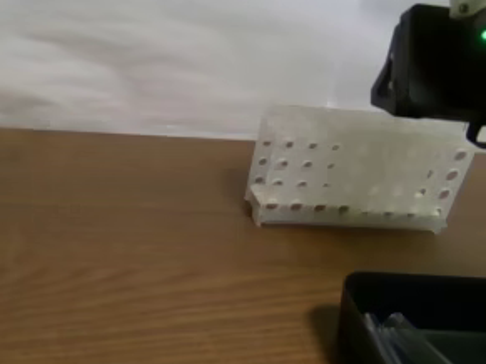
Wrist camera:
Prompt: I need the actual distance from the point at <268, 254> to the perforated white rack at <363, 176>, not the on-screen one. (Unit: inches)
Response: Approx. 4.5in

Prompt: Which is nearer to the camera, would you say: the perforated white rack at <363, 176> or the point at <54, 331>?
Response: The point at <54, 331>

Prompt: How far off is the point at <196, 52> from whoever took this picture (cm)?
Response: Approx. 60.3cm

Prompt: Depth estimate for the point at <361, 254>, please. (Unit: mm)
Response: Approx. 487mm

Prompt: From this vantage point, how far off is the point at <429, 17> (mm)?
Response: Approx. 373mm

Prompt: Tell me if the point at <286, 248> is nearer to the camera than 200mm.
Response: No

